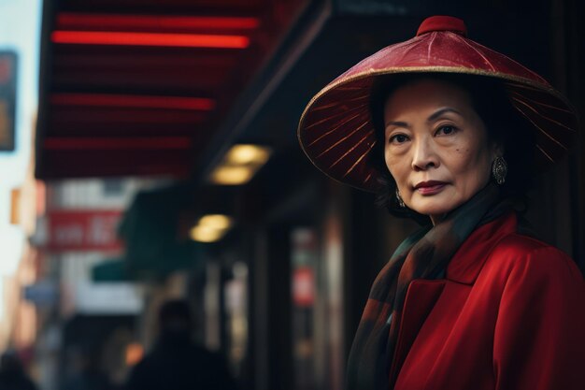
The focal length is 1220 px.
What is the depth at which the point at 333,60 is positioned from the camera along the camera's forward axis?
4.59 meters

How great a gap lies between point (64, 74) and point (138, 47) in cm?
81

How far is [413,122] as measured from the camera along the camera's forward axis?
106 inches

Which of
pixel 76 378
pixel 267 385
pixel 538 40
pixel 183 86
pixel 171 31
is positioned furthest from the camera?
pixel 76 378

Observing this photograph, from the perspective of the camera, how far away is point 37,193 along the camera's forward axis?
157 feet

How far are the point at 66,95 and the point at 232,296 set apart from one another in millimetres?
6519

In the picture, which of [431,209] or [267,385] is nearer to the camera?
[431,209]

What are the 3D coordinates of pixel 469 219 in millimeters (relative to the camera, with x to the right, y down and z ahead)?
(375, 51, 2594)

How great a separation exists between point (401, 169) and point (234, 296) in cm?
1177

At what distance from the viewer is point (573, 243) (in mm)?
3674

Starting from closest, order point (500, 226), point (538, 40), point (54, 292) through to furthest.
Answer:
point (500, 226)
point (538, 40)
point (54, 292)

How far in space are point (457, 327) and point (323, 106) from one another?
0.76m

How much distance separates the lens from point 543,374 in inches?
91.4

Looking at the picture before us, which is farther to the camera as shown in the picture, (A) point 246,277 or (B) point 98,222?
(B) point 98,222

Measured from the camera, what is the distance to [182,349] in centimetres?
638

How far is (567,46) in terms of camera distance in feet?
12.5

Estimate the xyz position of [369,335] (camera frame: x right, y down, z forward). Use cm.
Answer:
(17, 31, 268)

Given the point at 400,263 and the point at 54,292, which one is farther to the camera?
the point at 54,292

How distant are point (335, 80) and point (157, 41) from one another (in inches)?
161

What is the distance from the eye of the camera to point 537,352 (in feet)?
7.67

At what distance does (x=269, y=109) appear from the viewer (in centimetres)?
568

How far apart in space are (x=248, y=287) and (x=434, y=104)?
8026 millimetres

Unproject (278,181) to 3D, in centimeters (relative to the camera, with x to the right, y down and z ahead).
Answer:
(-11, -10, 936)
